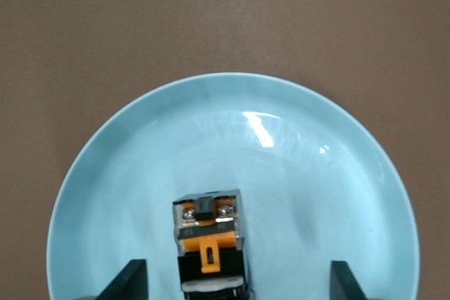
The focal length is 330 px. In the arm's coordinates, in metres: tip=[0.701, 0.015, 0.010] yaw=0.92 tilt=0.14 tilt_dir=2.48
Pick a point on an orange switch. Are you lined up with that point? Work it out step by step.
Orange switch: pixel (210, 266)
Spot straight below the gripper: (238, 279)
Error right in the image ≈ -0.011 m
Error up in the image ≈ 0.013 m
Image right, in the arm's axes = (cos(yaw), sin(yaw)) = (cos(0.92), sin(0.92)) = (0.606, 0.796)
Image up, in the arm's axes = (-sin(yaw), cos(yaw)) = (-0.796, 0.606)
Move = error right · image right + error up · image up = -0.011 · (0.606, 0.796) + 0.013 · (-0.796, 0.606) = (-0.017, -0.001) m
Goal = tip + move = (0.701, 0.015) + (-0.017, -0.001) = (0.684, 0.014) m
Length of the move = √((-0.017)² + (-0.001)²) = 0.017 m
Lined up (within 0.02 m)? 0.017 < 0.02, so yes
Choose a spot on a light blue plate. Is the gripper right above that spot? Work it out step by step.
Light blue plate: pixel (340, 187)
Spot straight below the gripper: (238, 279)
Error right in the image ≈ 0.056 m
Error up in the image ≈ 0.045 m
Image right, in the arm's axes = (cos(yaw), sin(yaw)) = (cos(0.92), sin(0.92)) = (0.606, 0.796)
Image up, in the arm's axes = (-sin(yaw), cos(yaw)) = (-0.796, 0.606)
Move = error right · image right + error up · image up = 0.056 · (0.606, 0.796) + 0.045 · (-0.796, 0.606) = (-0.002, 0.072) m
Goal = tip + move = (0.701, 0.015) + (-0.002, 0.072) = (0.699, 0.087) m
Length of the move = √((-0.002)² + 0.072²) = 0.072 m
Lined up (within 0.02 m)? 0.072 ≥ 0.02, so no
